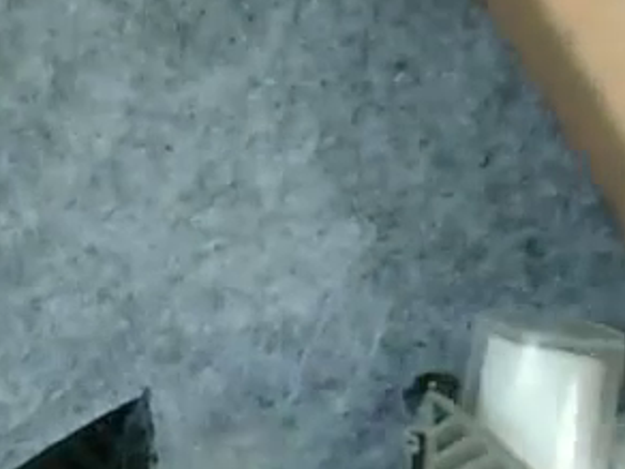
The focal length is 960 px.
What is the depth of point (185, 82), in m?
0.120
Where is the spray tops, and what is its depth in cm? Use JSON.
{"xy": [544, 395], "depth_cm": 11.1}
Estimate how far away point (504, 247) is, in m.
0.123
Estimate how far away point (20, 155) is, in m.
0.125
